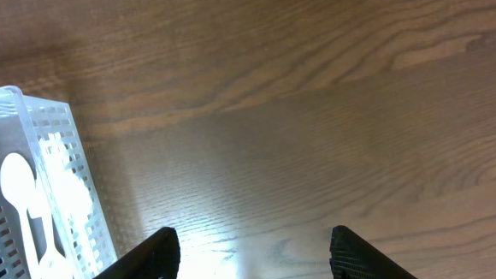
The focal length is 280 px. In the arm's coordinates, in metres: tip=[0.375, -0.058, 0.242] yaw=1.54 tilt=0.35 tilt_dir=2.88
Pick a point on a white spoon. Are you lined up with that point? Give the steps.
White spoon: at (17, 183)
Spot straight below the gripper: (233, 156)
Gap right in the picture ≈ -0.256 m
Gap up in the picture ≈ -0.032 m
Picture right, in the arm's axes = (cos(yaw), sin(yaw)) = (cos(1.54), sin(1.54)) = (0.031, 1.000)
Picture up, in the arm's axes = (-sin(yaw), cos(yaw)) = (-1.000, 0.031)
Move = gap right × picture right + gap up × picture up = -0.256 × (0.031, 1.000) + (-0.032) × (-1.000, 0.031) = (0.024, -0.257) m
Goal = tip + move = (0.375, -0.058) + (0.024, -0.257) = (0.399, -0.315) m
Distance to move = √(0.024² + (-0.257)²) = 0.258 m
Lined up (within 0.02 m)? 0.258 ≥ 0.02, so no
